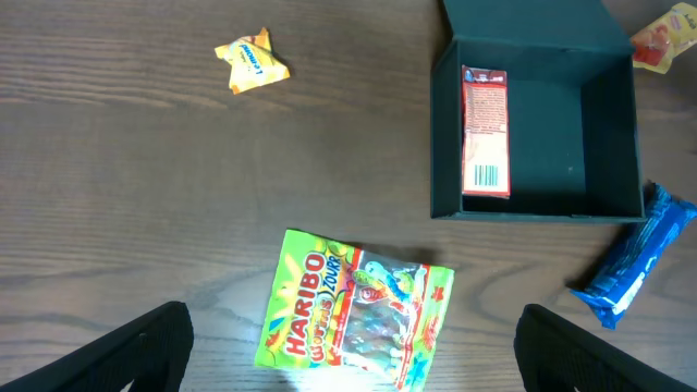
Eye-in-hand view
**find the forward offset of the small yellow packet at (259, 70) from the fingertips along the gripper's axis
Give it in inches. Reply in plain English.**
The approach-axis offset between the TCP and the small yellow packet at (259, 70) is 13.0 in.

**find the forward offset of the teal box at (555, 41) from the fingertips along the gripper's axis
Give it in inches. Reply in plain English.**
The approach-axis offset between the TCP and the teal box at (555, 41) is 13.2 in.

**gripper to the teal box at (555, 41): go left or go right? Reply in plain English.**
Aligning the TCP with the teal box at (555, 41) requires a shift to the right.

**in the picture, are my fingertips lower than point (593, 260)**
Yes.

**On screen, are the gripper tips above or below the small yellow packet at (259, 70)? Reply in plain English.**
In the image, the gripper tips are below the small yellow packet at (259, 70).

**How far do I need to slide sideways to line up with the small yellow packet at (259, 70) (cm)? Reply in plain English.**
Seen from the wrist camera, the small yellow packet at (259, 70) is offset from the fingertips by 9.9 cm left.

